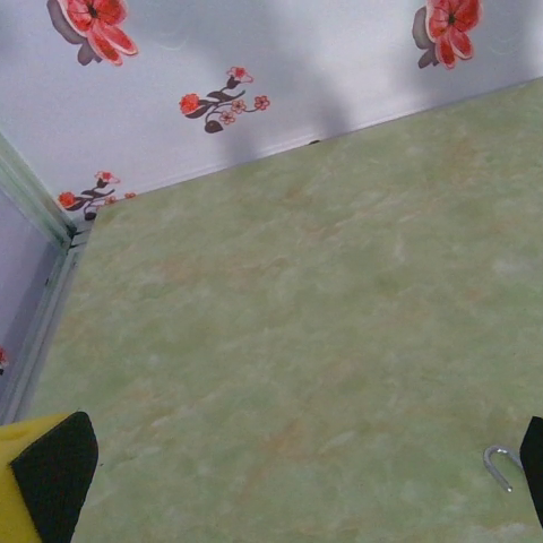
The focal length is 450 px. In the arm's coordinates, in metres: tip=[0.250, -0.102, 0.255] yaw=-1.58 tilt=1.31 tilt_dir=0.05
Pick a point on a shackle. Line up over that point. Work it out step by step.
Shackle: at (489, 463)
Going straight down, the gripper lands: below the image
Offset right in the image ≈ 0.069 m
Offset up in the image ≈ 0.076 m
Image right, in the arm's axes = (cos(yaw), sin(yaw)) = (cos(-1.58), sin(-1.58)) = (-0.009, -1.000)
Image up, in the arm's axes = (-sin(yaw), cos(yaw)) = (1.000, -0.009)
Move = offset right × image right + offset up × image up = 0.069 × (-0.009, -1.000) + 0.076 × (1.000, -0.009) = (0.075, -0.070) m
Goal = tip + move = (0.250, -0.102) + (0.075, -0.070) = (0.325, -0.172) m
Distance to move = √(0.075² + (-0.070)²) = 0.103 m
Lined up before moving (within 0.02 m)? 0.103 ≥ 0.02, so no
